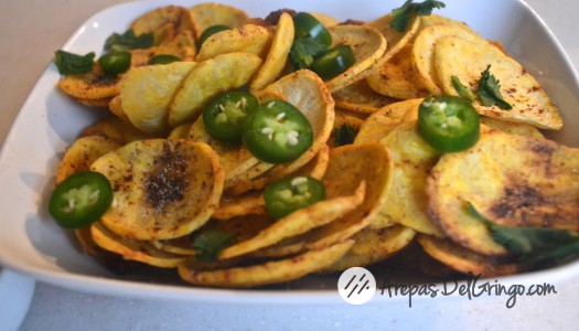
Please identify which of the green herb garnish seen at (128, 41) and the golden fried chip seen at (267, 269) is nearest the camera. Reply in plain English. The golden fried chip is the nearer one.
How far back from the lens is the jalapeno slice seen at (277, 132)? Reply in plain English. The camera is 26.0 cm from the jalapeno slice seen at (277, 132).
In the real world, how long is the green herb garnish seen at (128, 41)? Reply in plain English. Roughly 2.3 cm.
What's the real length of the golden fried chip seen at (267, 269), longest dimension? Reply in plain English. Best guess, 5.3 cm.
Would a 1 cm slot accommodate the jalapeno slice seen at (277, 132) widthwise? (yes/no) No.
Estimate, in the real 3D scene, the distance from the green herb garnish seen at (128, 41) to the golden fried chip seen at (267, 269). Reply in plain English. Roughly 16.9 cm in a straight line.
